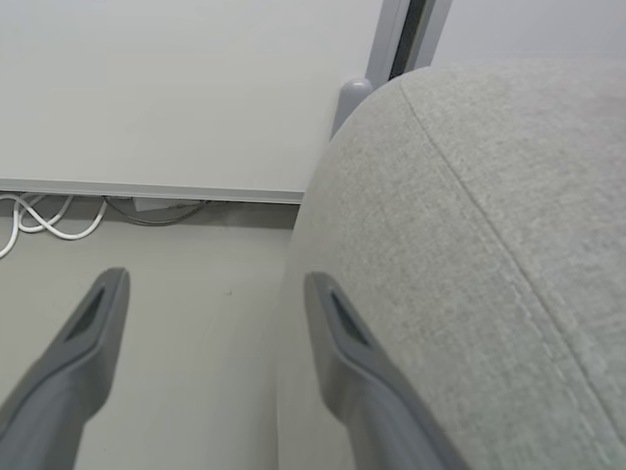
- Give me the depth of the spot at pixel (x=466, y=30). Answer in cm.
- 55.3 centimeters
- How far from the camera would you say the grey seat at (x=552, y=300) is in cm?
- 13.1 centimeters
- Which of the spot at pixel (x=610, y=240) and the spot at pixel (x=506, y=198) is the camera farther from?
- the spot at pixel (x=506, y=198)
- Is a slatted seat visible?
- no
